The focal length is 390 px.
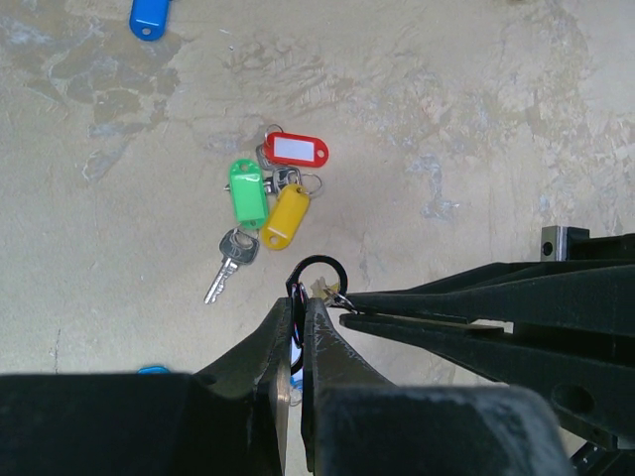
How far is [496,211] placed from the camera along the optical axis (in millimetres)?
333

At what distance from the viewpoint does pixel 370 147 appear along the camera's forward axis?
30.1cm

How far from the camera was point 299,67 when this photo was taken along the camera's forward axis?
28.8cm

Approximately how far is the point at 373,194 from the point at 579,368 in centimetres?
20.7

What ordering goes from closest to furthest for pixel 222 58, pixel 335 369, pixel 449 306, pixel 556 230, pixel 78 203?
pixel 335 369, pixel 449 306, pixel 556 230, pixel 78 203, pixel 222 58

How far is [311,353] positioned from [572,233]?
13.3 centimetres

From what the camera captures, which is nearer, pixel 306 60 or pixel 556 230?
pixel 556 230

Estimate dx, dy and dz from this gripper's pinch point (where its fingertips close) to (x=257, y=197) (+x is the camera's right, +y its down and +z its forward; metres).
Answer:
(-0.036, -0.055, 0.116)

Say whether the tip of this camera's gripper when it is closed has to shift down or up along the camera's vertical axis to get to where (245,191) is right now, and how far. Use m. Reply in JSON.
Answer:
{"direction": "up", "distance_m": 0.058}

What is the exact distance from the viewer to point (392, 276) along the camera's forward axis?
0.971ft

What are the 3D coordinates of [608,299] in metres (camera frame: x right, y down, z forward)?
(0.077, 0.016, 0.103)

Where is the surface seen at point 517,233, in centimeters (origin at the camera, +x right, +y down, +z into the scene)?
(17.2, -0.7, 33.8)

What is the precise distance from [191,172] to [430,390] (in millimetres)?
252

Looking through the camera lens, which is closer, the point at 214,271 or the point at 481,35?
the point at 214,271

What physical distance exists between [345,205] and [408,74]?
127mm

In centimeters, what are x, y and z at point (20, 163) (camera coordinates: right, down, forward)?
(-18.0, -4.7, 22.7)

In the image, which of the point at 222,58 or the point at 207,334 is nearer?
the point at 207,334

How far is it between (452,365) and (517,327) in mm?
198

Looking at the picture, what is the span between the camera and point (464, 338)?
12.5cm

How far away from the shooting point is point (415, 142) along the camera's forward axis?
12.36 inches

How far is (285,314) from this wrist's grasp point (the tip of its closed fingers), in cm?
2.7

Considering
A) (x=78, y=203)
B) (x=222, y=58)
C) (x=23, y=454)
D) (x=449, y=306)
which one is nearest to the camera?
(x=23, y=454)

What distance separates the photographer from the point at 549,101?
36.5 cm

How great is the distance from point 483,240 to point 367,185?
114 mm

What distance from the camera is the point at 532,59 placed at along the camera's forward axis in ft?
1.19

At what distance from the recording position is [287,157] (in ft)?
0.90

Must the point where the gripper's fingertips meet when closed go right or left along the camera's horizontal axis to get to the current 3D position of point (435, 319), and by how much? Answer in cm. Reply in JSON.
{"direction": "right", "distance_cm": 4.7}
